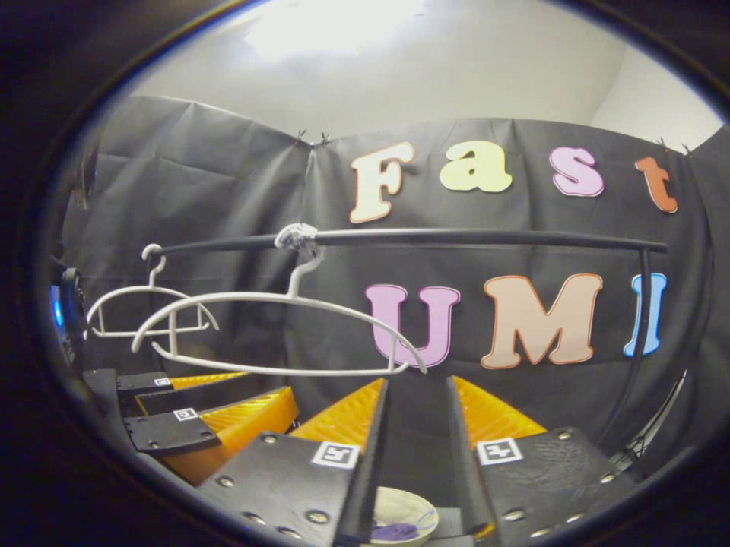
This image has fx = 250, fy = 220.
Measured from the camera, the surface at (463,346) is 60.6 centimetres away.
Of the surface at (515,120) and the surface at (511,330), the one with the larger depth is the surface at (515,120).
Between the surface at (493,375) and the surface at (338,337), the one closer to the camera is the surface at (493,375).
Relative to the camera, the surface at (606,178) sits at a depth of 44.0 centimetres.
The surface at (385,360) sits 71.8 centimetres from the camera.
